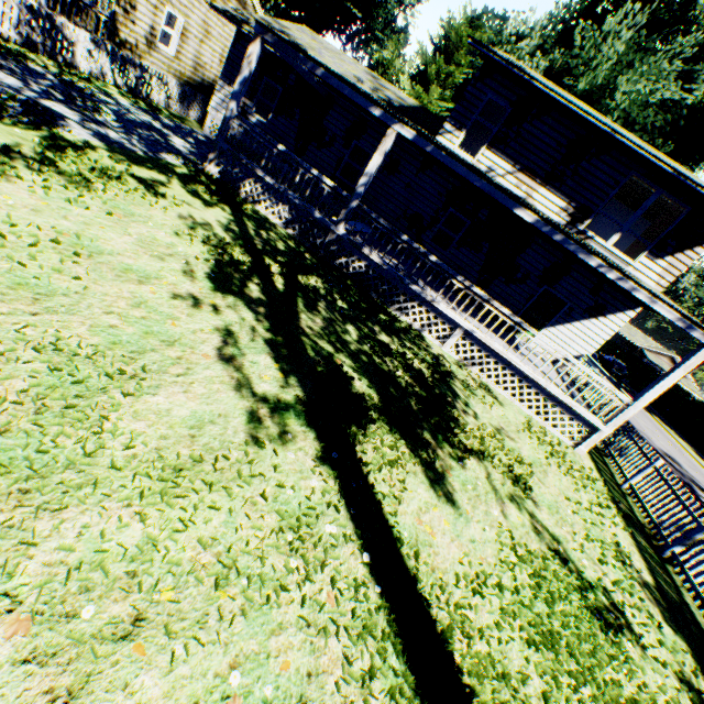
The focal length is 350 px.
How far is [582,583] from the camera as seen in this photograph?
5492mm

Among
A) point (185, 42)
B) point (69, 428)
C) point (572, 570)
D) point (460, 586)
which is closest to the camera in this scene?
point (69, 428)

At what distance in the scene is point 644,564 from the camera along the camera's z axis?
7.22 meters

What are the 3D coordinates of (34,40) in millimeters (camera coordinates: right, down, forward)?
(-10255, -10078, 11375)

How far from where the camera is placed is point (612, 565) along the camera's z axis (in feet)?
21.2

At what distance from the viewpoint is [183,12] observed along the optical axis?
53.3 feet

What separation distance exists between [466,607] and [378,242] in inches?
492

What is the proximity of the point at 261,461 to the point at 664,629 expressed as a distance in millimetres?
7265

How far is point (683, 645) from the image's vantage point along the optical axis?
5.75m

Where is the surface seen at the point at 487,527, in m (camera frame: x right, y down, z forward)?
(2.05, 2.64, 5.30)

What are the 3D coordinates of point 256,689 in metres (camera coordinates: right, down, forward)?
(-0.66, 2.34, 2.44)

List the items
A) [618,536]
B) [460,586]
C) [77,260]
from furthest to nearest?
[618,536]
[77,260]
[460,586]

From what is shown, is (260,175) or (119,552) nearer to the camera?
(119,552)

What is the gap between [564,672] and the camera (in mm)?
3957

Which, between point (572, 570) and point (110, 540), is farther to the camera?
point (572, 570)

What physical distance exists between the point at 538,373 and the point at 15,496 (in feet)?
39.9

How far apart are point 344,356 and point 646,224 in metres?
17.8

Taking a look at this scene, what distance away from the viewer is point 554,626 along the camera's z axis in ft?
14.3

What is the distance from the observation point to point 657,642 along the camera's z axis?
5.40 m

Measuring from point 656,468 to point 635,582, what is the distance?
4.73m

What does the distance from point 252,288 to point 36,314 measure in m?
3.69

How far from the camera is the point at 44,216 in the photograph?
5215mm

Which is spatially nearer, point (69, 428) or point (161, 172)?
point (69, 428)
